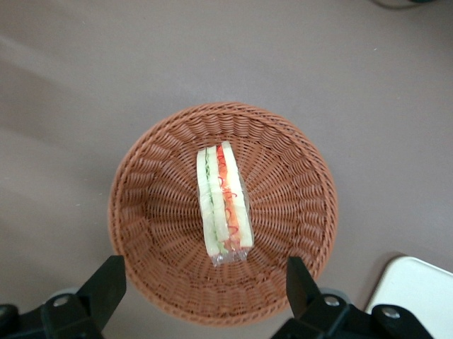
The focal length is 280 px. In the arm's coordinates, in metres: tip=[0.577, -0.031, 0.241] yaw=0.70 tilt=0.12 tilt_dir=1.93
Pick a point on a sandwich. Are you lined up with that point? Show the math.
Sandwich: at (223, 205)
Spot straight below the gripper: (211, 216)
Gap right in the image ≈ 0.013 m
Gap up in the image ≈ 0.010 m
Image right, in the arm's axes = (cos(yaw), sin(yaw)) = (cos(0.70), sin(0.70)) = (0.765, 0.644)
Image up, in the arm's axes = (-sin(yaw), cos(yaw)) = (-0.644, 0.765)
Move = gap right × image right + gap up × image up = 0.013 × (0.765, 0.644) + 0.010 × (-0.644, 0.765) = (0.004, 0.016) m
New position = tip + move = (0.577, -0.031) + (0.004, 0.016) = (0.581, -0.015) m
Length of the move = √(0.004² + 0.016²) = 0.016 m
Lined up (within 0.02 m)? 0.016 < 0.02, so yes
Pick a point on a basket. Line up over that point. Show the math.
Basket: at (156, 233)
Spot straight below the gripper: (211, 216)
Gap right in the image ≈ -0.081 m
Gap up in the image ≈ -0.045 m
Image right, in the arm's axes = (cos(yaw), sin(yaw)) = (cos(0.70), sin(0.70)) = (0.765, 0.644)
Image up, in the arm's axes = (-sin(yaw), cos(yaw)) = (-0.644, 0.765)
Move = gap right × image right + gap up × image up = -0.081 × (0.765, 0.644) + (-0.045) × (-0.644, 0.765) = (-0.033, -0.087) m
New position = tip + move = (0.577, -0.031) + (-0.033, -0.087) = (0.544, -0.118) m
Length of the move = √((-0.033)² + (-0.087)²) = 0.093 m
Lined up already (within 0.02 m)? 0.093 ≥ 0.02, so no
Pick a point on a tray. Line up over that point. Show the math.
Tray: at (417, 297)
Spot straight below the gripper: (211, 216)
Gap right in the image ≈ 0.315 m
Gap up in the image ≈ -0.160 m
Image right, in the arm's axes = (cos(yaw), sin(yaw)) = (cos(0.70), sin(0.70)) = (0.765, 0.644)
Image up, in the arm's axes = (-sin(yaw), cos(yaw)) = (-0.644, 0.765)
Move = gap right × image right + gap up × image up = 0.315 × (0.765, 0.644) + (-0.160) × (-0.644, 0.765) = (0.344, 0.080) m
New position = tip + move = (0.577, -0.031) + (0.344, 0.080) = (0.921, 0.049) m
Length of the move = √(0.344² + 0.080²) = 0.353 m
Lined up already (within 0.02 m)? 0.353 ≥ 0.02, so no
